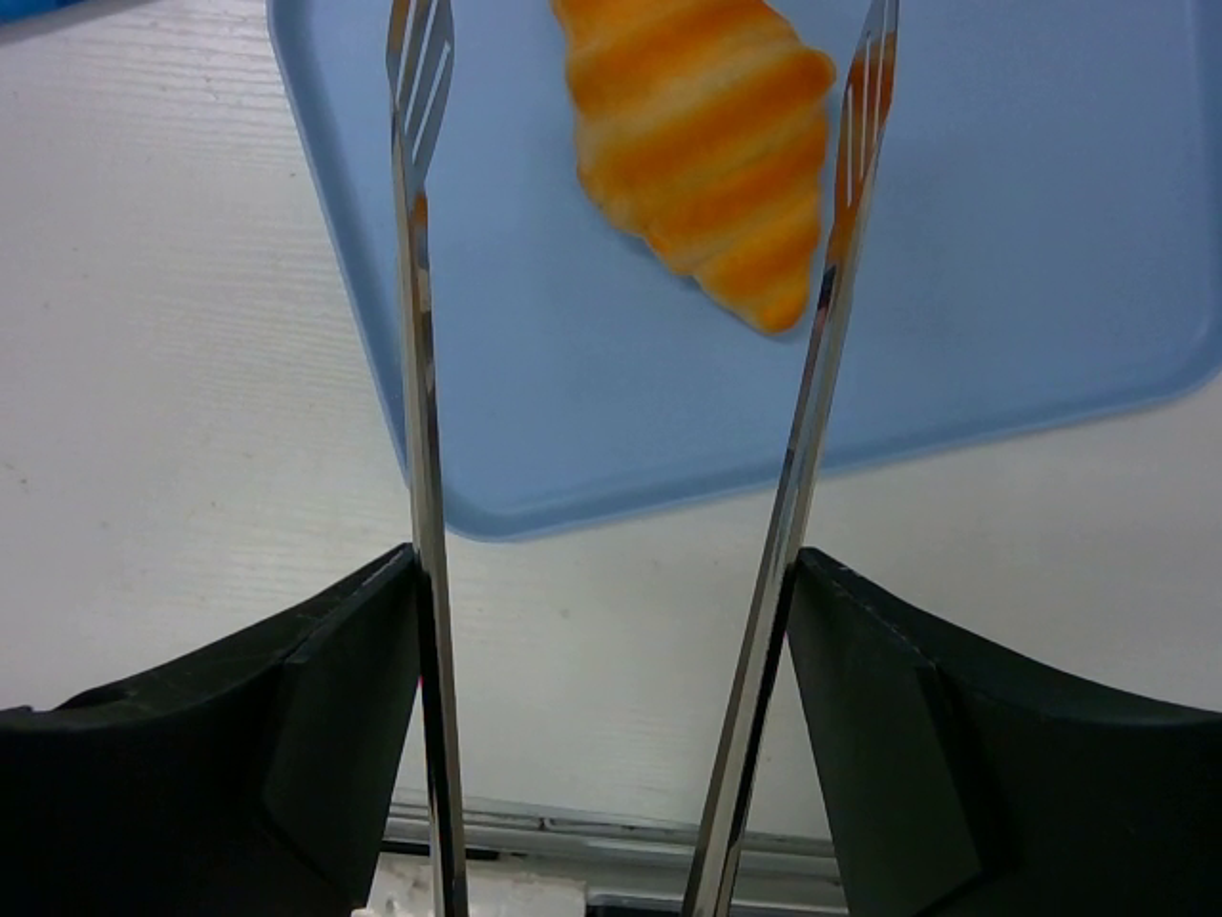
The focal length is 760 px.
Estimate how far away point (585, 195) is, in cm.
26.2
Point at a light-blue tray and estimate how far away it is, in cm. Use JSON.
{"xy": [1041, 277], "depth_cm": 26.5}
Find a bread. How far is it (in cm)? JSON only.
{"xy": [697, 94], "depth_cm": 21.1}
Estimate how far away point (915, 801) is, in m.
0.08
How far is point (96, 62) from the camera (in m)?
0.26
